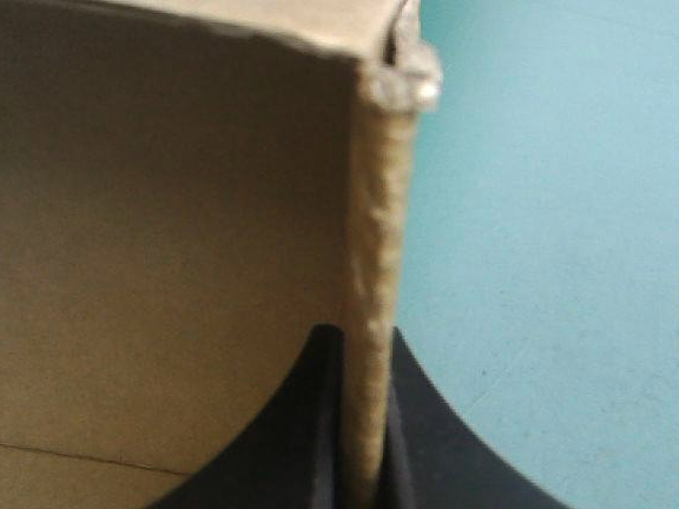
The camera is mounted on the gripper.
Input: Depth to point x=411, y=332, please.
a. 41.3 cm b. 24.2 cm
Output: b.
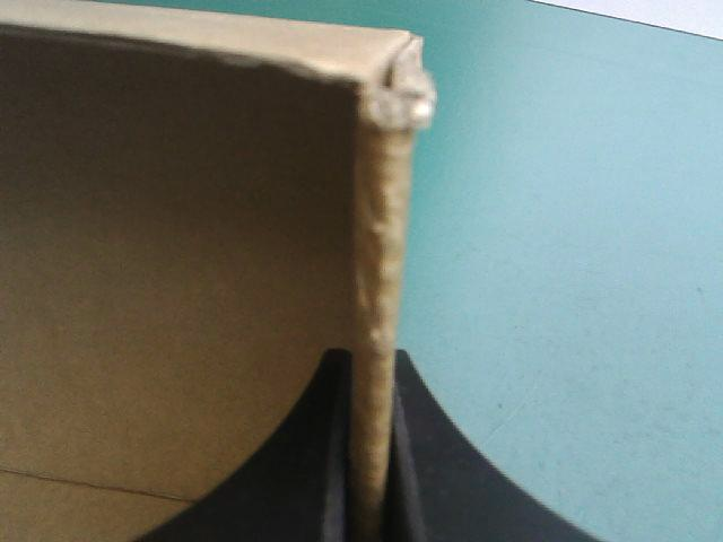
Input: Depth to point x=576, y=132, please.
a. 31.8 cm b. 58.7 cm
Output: a.
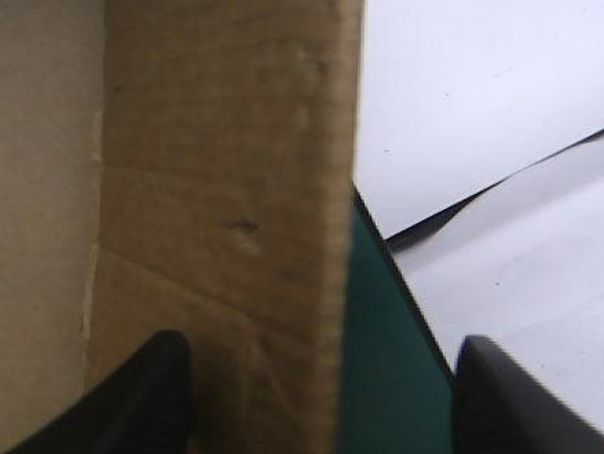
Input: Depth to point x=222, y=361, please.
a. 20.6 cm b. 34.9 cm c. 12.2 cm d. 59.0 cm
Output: c.
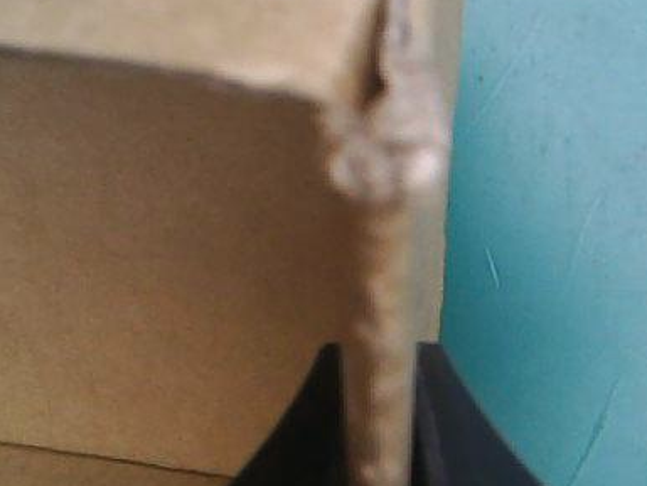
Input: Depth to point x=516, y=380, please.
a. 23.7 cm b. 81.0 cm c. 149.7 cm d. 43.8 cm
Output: a.
